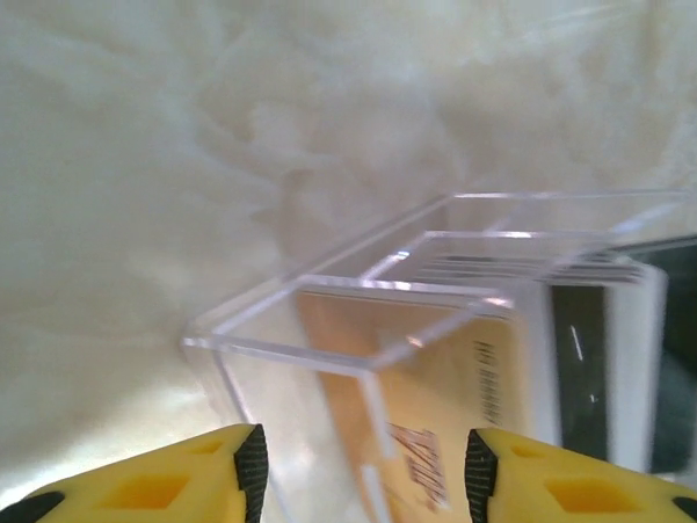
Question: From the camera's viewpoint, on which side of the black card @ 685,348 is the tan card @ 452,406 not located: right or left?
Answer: right

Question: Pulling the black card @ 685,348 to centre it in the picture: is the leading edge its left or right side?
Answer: left

